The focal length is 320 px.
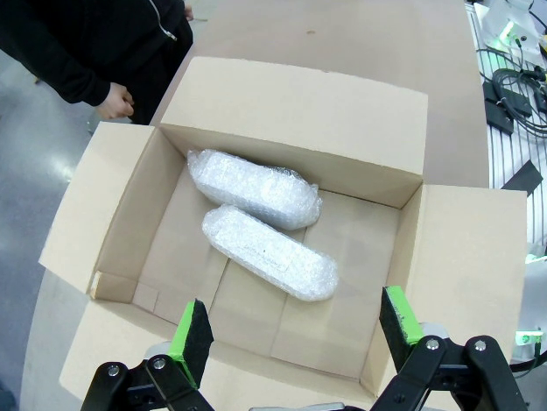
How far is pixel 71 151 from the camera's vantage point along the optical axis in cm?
170.6

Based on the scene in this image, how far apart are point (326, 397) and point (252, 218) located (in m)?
0.217

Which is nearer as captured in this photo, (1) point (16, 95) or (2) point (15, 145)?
(2) point (15, 145)

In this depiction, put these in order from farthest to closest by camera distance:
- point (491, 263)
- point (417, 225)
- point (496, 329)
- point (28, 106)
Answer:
point (28, 106), point (417, 225), point (491, 263), point (496, 329)

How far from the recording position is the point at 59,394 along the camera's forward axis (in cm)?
117.9

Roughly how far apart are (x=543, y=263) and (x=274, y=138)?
1.689 ft

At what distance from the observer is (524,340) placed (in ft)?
1.414

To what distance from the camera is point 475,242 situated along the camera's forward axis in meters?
0.288

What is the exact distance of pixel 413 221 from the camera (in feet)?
1.144

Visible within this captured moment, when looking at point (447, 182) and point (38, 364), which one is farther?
point (38, 364)

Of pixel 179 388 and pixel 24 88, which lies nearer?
pixel 179 388

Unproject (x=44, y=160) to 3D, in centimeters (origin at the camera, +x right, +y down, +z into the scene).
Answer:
(-153.9, -30.8, 171.9)

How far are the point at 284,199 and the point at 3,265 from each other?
2.129m

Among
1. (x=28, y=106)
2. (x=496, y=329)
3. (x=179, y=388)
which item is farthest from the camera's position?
(x=28, y=106)

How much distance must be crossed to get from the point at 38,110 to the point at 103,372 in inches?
105.88

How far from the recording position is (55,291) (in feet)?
4.533

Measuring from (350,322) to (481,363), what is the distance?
33.2 centimetres

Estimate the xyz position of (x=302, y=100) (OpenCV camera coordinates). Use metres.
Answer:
(0.036, -0.132, 0.383)

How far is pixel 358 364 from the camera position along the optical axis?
0.367 metres

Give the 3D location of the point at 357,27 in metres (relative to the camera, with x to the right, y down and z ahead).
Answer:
(0.173, -0.368, 0.567)

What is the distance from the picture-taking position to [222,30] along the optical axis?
60.5cm

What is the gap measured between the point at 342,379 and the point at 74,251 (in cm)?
38.1

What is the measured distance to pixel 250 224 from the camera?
0.370 meters
